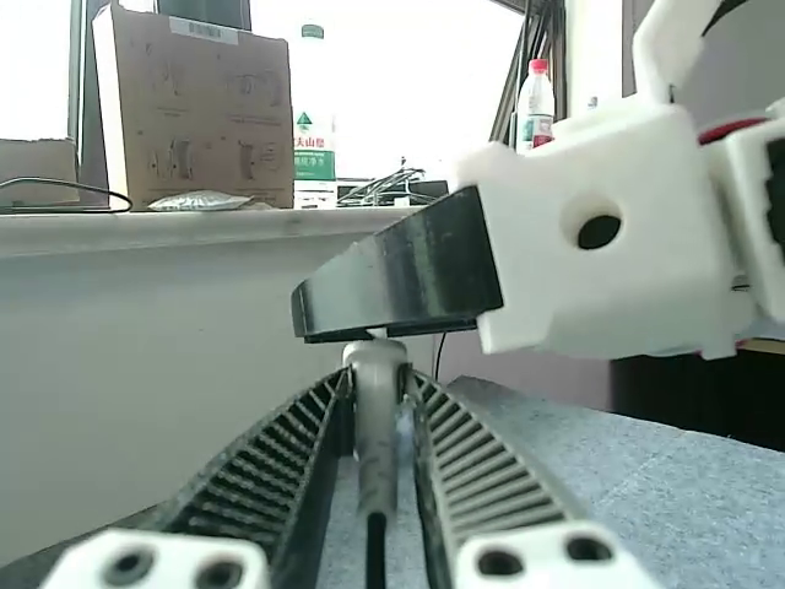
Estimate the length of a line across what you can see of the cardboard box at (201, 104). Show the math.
True span ≈ 19.1 cm
Opposite edges: (101, 106), (290, 103)
Span in the image = √((290 − 101)² + (106 − 103)²) = 189 px
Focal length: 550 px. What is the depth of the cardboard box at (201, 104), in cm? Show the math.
Depth = focal length × true span / span in the image = 550 × 19.1 / 189 = 55.6 cm
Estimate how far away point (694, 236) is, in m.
0.102
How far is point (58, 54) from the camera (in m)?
0.656
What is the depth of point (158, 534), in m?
0.075
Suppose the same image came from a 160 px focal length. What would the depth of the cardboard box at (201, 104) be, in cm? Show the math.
Depth = focal length × true span / span in the image = 160 × 19.1 / 189 = 16.2 cm
